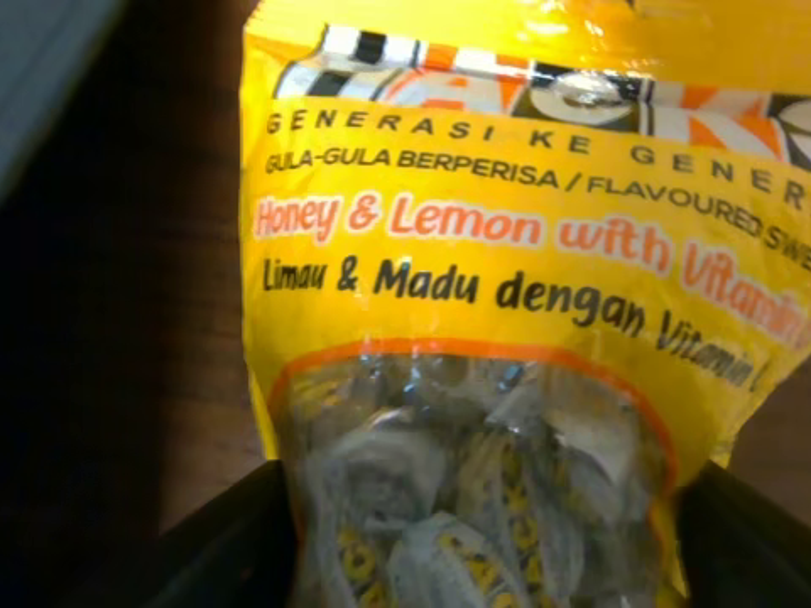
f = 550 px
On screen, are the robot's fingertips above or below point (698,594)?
Above
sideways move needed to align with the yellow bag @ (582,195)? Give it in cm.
Right 1.5 centimetres
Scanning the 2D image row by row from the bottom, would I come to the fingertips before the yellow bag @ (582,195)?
Yes
